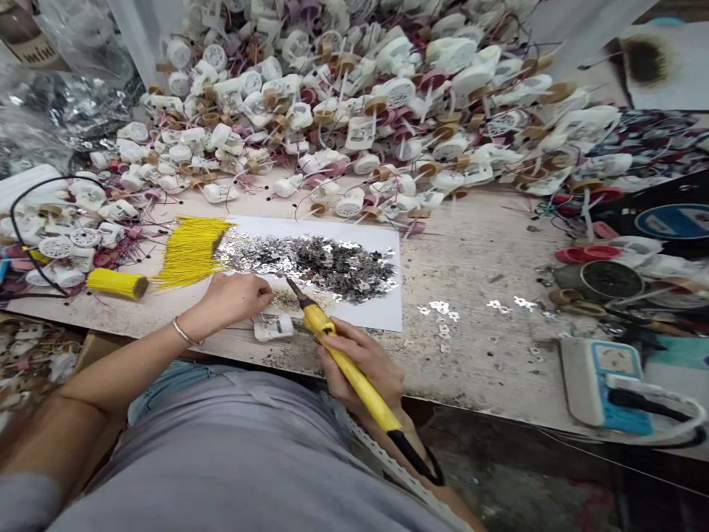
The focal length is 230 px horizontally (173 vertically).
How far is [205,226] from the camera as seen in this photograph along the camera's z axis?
32.8 cm

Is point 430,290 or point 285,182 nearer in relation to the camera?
point 285,182

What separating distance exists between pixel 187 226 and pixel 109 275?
0.163 m

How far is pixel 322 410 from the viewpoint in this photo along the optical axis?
1.063 ft

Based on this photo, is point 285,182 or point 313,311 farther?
point 285,182

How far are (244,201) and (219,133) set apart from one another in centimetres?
13.7

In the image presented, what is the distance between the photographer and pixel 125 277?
0.226 meters

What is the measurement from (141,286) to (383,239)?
39.3 centimetres

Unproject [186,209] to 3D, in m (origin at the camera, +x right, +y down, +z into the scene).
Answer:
(-0.276, -0.139, 0.335)

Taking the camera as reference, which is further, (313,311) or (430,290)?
(430,290)

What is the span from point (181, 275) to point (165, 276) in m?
0.028

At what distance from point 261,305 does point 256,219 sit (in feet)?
0.676

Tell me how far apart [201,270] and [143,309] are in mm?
124

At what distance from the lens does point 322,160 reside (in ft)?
1.303

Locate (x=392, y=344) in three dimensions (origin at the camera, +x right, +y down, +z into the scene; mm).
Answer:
(45, 140, 374)

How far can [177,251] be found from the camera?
29.2 cm

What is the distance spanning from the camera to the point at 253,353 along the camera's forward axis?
29.9 centimetres

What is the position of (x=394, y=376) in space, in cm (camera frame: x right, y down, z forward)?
(3.2, 13.3, 25.1)

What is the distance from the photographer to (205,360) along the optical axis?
0.343 m

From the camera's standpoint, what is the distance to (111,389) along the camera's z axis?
149 millimetres

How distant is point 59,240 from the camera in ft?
0.585
